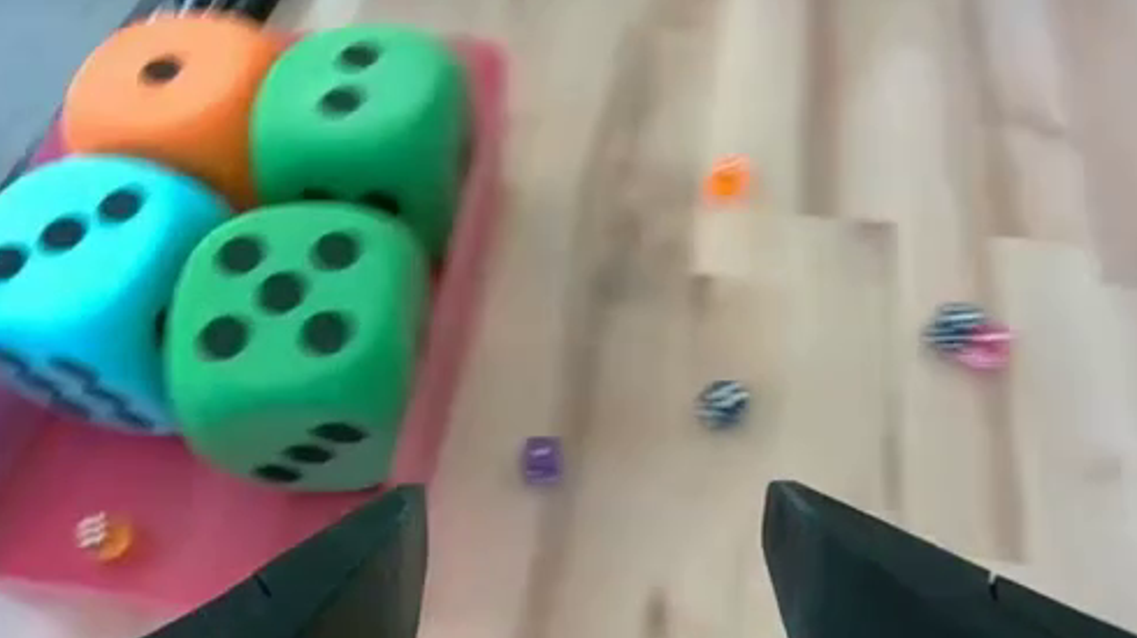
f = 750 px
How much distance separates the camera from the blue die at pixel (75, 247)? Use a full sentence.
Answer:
The depth at the blue die at pixel (75, 247) is 25.8 centimetres.
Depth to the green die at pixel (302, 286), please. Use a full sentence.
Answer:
From the lens, the green die at pixel (302, 286) is about 24.4 centimetres away.
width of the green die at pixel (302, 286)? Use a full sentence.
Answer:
A gripper closing on the green die at pixel (302, 286) needs an opening of about 8.0 centimetres.
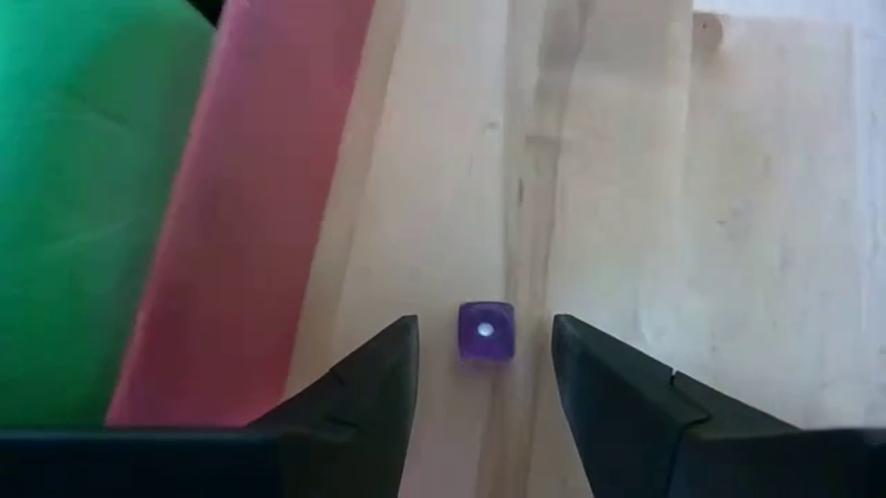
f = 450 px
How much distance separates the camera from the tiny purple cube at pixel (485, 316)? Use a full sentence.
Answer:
The depth at the tiny purple cube at pixel (485, 316) is 10.4 centimetres.
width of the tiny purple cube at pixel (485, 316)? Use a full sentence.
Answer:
A gripper closing on the tiny purple cube at pixel (485, 316) needs an opening of about 1.3 centimetres.
